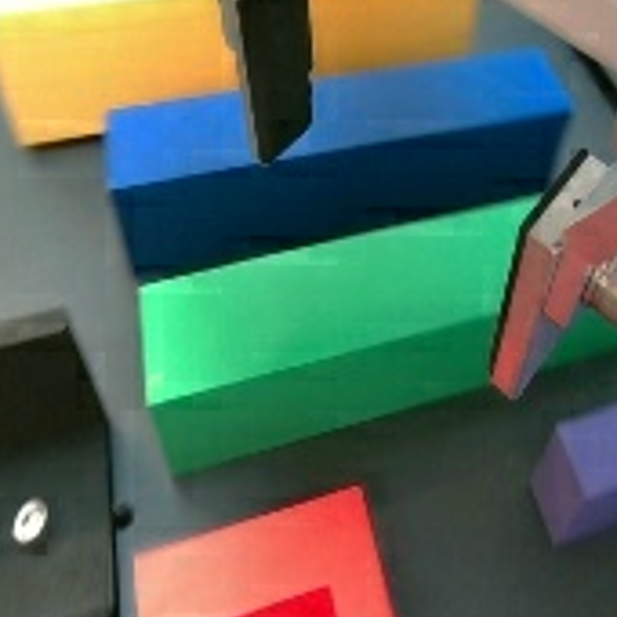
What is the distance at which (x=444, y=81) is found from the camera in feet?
0.833

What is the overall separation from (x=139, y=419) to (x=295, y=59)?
0.114 m

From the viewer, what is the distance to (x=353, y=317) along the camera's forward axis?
190mm

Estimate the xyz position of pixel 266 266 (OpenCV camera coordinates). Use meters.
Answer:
(-0.014, -0.011, 0.201)

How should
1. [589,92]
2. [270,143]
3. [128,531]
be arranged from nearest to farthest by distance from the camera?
[270,143], [128,531], [589,92]

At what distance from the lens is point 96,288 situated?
0.801 feet

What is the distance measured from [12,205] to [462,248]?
0.200 meters

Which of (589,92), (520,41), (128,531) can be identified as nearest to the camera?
(128,531)

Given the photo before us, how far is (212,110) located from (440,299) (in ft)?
0.375

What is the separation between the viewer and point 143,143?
23.2 cm

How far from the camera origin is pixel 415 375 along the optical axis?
0.203 meters

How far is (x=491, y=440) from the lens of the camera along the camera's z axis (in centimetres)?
20.8

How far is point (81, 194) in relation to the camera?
27.1 centimetres

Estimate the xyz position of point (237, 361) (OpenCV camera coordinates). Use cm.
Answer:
(-2.2, 1.3, 18.2)

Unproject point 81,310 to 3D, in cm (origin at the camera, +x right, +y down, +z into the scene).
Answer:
(-9.2, 0.1, 23.9)

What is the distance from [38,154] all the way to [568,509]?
0.261 metres

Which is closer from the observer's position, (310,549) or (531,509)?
(310,549)

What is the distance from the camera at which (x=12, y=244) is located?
256mm

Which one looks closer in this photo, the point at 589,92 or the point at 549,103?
the point at 549,103

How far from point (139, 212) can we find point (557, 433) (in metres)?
0.166

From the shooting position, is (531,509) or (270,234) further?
(270,234)

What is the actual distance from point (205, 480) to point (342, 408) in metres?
0.053

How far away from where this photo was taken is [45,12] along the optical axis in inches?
9.76
